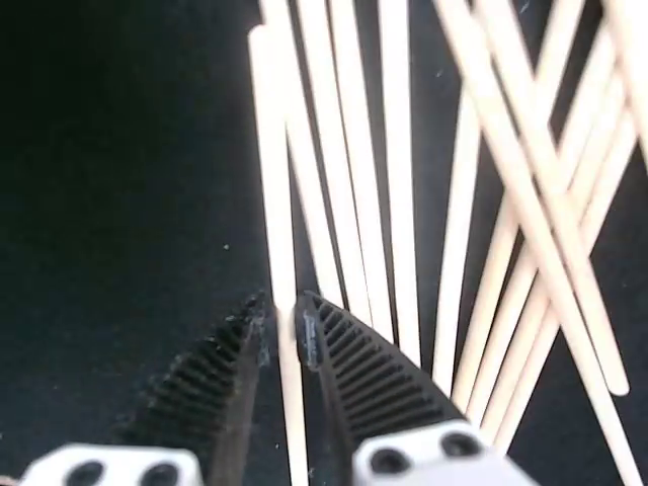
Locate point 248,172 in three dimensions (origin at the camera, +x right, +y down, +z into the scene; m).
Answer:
(-0.018, -0.017, 0.118)

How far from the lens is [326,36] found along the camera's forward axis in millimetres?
104

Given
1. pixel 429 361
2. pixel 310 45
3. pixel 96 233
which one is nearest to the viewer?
pixel 310 45

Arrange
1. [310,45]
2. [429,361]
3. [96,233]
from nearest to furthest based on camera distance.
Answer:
[310,45] < [96,233] < [429,361]

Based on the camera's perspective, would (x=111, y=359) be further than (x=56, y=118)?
Yes

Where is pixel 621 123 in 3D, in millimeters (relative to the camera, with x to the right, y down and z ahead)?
(74, -28, 113)

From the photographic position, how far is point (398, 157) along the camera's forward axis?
0.382ft

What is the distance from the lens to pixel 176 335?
5.51 inches

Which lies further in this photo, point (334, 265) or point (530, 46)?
point (334, 265)

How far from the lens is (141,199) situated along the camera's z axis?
0.121 meters

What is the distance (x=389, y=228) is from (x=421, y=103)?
3.3 cm

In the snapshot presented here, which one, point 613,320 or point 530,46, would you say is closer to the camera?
point 530,46

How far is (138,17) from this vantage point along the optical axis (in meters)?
0.102

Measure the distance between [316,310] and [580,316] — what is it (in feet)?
0.261

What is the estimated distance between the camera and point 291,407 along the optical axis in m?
0.152

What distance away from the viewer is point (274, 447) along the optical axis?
0.161 m

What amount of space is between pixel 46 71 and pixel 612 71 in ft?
0.431

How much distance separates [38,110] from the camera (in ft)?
0.364

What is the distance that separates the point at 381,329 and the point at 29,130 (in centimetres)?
10.7

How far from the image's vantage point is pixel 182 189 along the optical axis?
0.120 m

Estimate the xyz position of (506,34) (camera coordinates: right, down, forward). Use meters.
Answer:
(0.042, -0.045, 0.103)

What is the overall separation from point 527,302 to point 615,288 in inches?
0.99

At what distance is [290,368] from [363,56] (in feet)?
0.302
